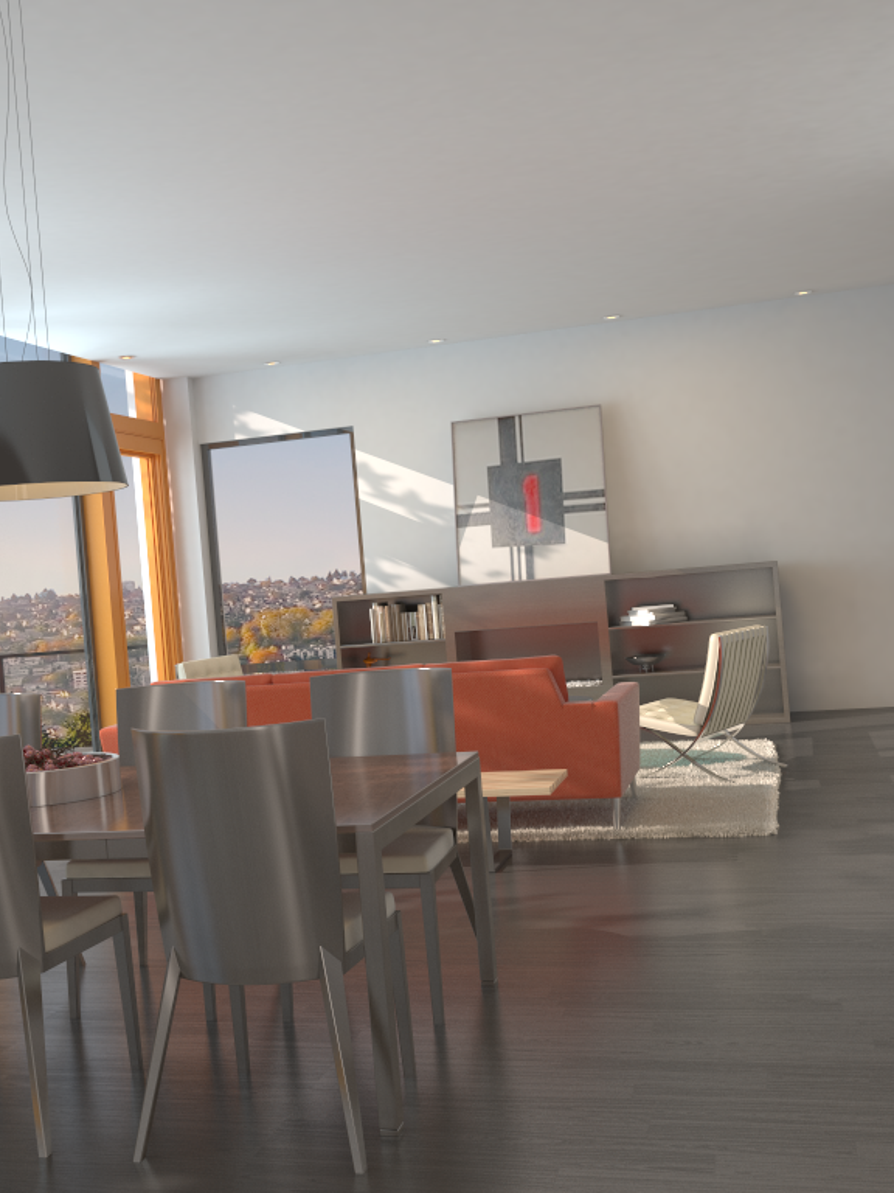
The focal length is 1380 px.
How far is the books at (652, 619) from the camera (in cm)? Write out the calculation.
Opposite edges: (626, 618), (687, 616)
True span ≈ 45.9 cm
Span in pixels = √((687 - 626)² + (618 - 616)²) = 61 px
Distance from the camera = focal length · true span / span in pixels = 1380 · 45.9 / 61 = 1038.4 cm
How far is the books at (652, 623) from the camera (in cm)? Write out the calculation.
Opposite edges: (620, 622), (687, 619)
True span ≈ 50.9 cm
Span in pixels = √((687 - 620)² + (622 - 619)²) = 67 px
Distance from the camera = focal length · true span / span in pixels = 1380 · 50.9 / 67 = 1048.4 cm
